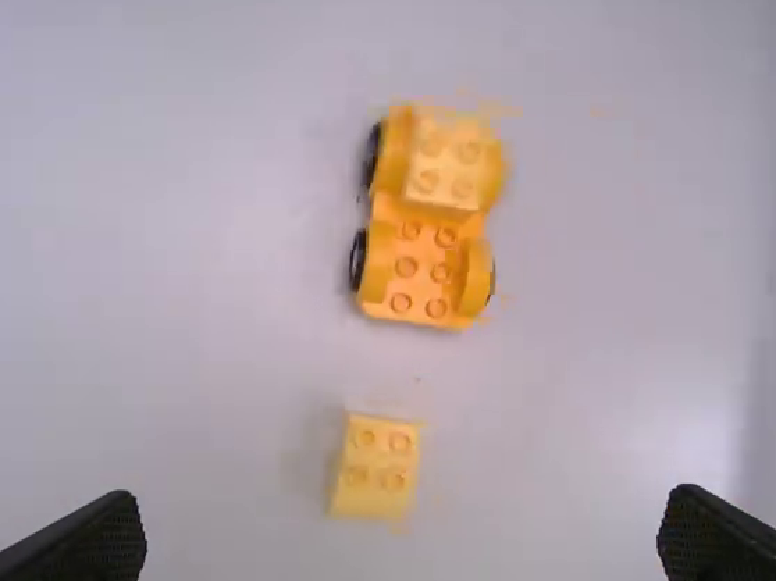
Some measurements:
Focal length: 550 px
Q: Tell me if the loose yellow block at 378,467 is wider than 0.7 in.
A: yep
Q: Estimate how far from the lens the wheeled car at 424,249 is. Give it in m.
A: about 0.238 m
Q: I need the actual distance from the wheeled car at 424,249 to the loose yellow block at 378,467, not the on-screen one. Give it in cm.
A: about 9.6 cm
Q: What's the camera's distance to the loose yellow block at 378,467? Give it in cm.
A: about 23.1 cm
